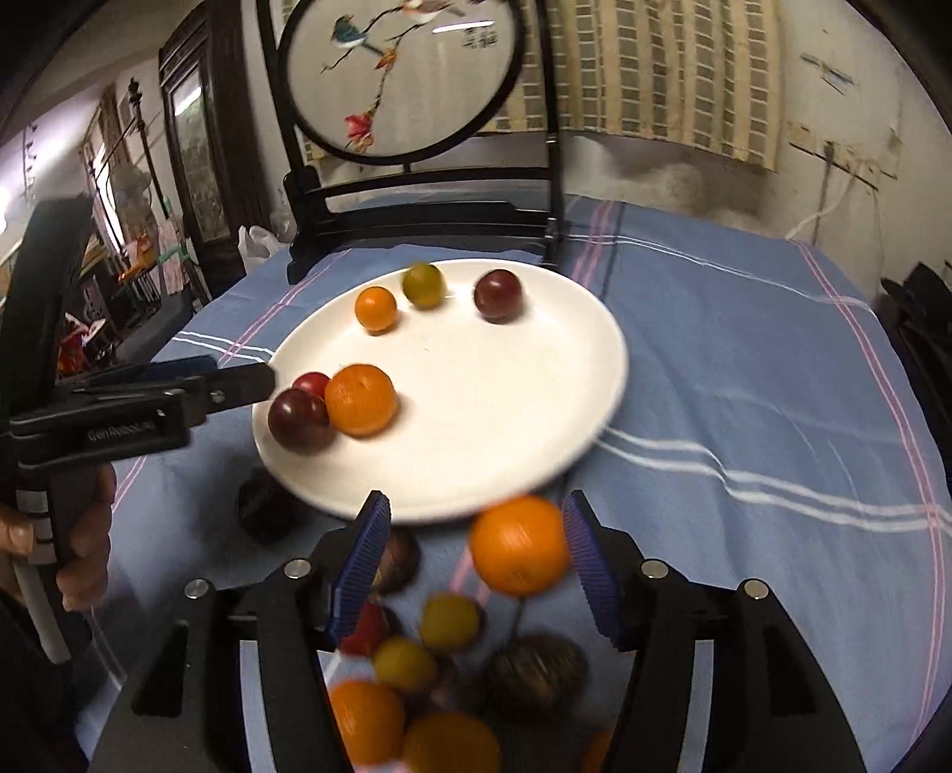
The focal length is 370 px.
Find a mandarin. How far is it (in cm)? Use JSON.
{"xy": [375, 307], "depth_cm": 28.5}
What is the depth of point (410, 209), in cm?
39.3
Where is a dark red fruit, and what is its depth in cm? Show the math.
Position in the image: (497, 296)
Edge pixels: (498, 269), (498, 321)
Size in pixels = 321 − 269 = 52 px
Actual size ≈ 4.1 cm
Depth = focal length × actual size ÷ size in pixels = 370 × 4.1 ÷ 52 = 29.2 cm
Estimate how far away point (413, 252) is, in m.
0.418
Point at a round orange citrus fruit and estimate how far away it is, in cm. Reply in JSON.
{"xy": [517, 540], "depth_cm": 13.7}
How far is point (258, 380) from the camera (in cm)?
14.9
